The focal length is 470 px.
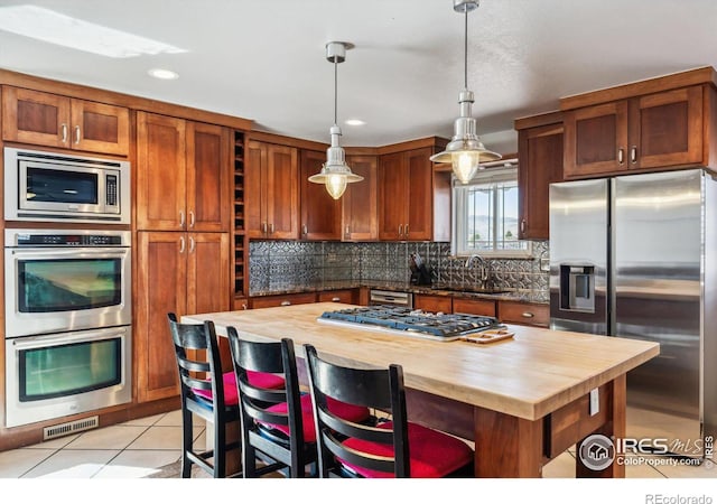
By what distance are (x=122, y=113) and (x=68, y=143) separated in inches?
16.8

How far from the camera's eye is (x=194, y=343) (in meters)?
2.13

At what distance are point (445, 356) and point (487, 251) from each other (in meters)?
3.06

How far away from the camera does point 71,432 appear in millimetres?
3145

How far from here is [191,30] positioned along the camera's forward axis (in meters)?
2.29

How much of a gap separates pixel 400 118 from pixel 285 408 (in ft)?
8.79

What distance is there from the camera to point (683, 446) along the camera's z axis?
2.77m

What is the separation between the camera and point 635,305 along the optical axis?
2953mm

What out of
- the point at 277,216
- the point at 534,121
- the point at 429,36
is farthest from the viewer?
the point at 277,216

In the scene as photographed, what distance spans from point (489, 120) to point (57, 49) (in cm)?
304

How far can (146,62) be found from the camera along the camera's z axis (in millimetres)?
2701

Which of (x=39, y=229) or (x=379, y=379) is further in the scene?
(x=39, y=229)

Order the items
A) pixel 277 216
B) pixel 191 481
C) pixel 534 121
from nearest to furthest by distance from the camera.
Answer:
pixel 191 481 → pixel 534 121 → pixel 277 216

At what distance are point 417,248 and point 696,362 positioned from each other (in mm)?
2893

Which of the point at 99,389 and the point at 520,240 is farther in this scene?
the point at 520,240

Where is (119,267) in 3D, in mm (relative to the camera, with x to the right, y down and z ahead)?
(-1689, 107, 3332)

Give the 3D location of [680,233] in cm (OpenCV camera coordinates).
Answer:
(190, -11, 278)

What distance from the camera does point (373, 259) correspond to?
5656 mm

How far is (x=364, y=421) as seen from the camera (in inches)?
82.3

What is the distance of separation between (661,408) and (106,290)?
3.68 m

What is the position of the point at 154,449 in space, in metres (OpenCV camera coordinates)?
(-1.28, 1.24, 2.95)

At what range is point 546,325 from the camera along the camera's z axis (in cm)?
356
